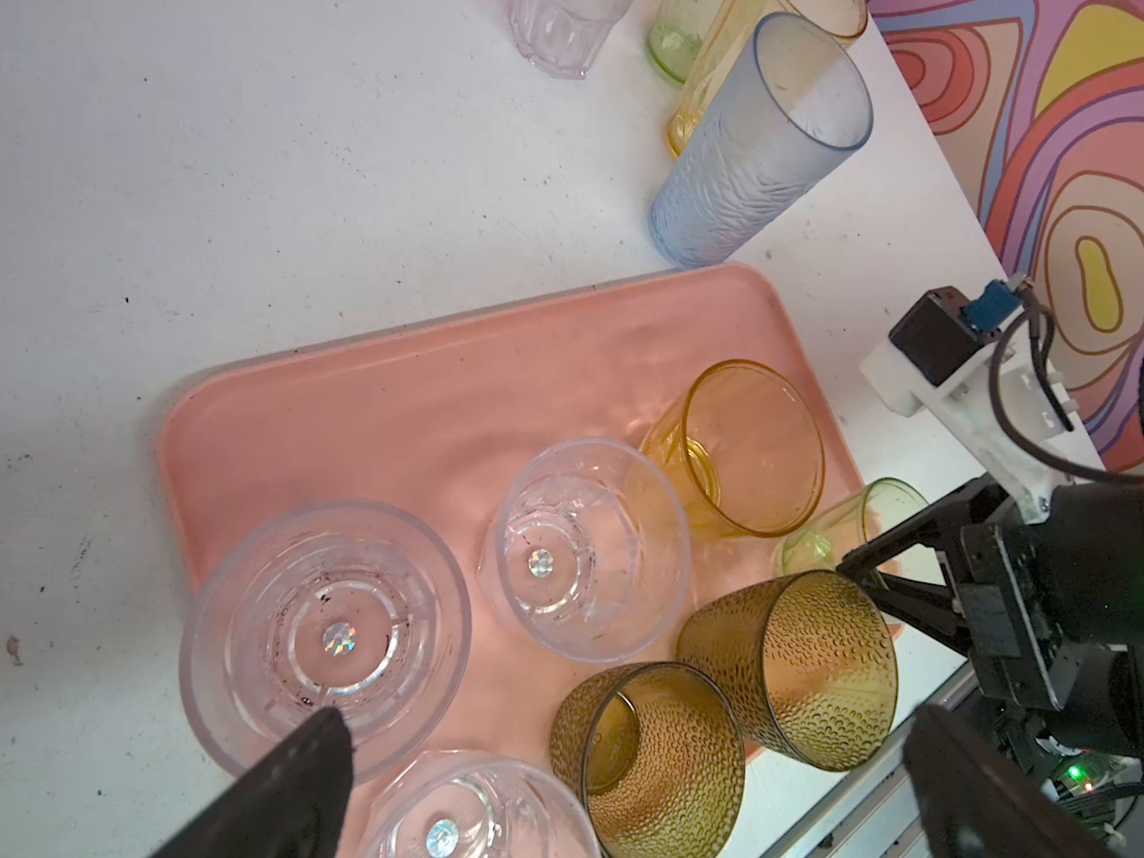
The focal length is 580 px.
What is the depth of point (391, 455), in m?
0.290
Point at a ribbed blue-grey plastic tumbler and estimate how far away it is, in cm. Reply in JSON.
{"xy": [780, 115], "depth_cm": 29.1}
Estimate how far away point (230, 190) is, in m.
0.299
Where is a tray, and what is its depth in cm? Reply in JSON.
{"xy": [410, 420], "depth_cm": 29.9}
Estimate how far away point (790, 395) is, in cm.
29.6
